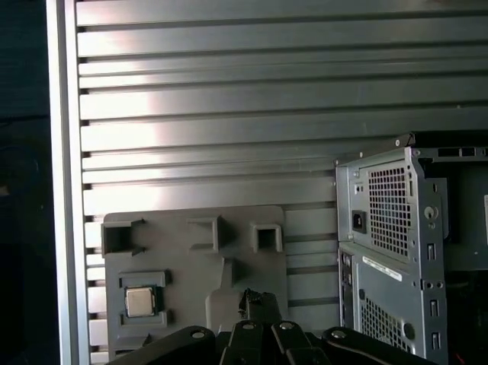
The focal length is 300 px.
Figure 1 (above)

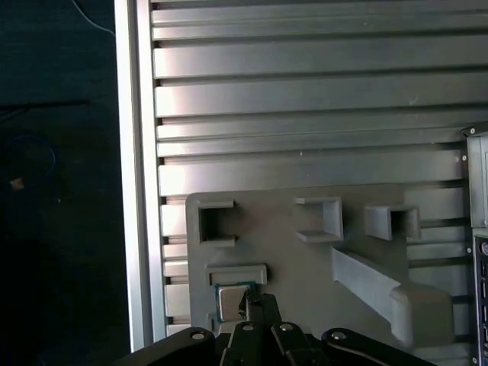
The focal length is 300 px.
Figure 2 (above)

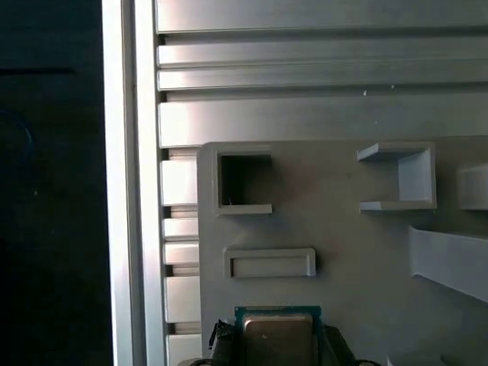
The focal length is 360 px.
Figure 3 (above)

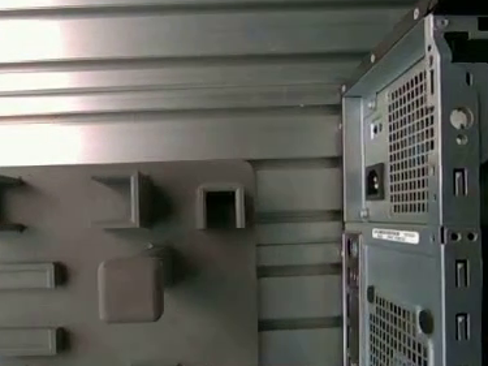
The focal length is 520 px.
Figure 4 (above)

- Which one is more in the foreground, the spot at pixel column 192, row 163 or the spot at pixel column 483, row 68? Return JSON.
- {"estimate": "spot at pixel column 483, row 68"}
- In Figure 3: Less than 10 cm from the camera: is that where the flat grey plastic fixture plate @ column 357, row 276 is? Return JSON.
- {"estimate": false}
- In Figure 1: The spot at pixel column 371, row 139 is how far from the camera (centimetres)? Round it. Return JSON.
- {"estimate_cm": 38}
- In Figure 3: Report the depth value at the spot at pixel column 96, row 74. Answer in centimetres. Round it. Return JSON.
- {"estimate_cm": 113}
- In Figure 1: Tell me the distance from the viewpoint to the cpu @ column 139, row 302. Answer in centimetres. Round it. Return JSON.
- {"estimate_cm": 35}
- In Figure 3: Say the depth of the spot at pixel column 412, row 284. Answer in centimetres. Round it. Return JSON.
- {"estimate_cm": 23}
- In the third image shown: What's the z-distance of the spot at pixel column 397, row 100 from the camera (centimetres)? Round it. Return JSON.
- {"estimate_cm": 25}
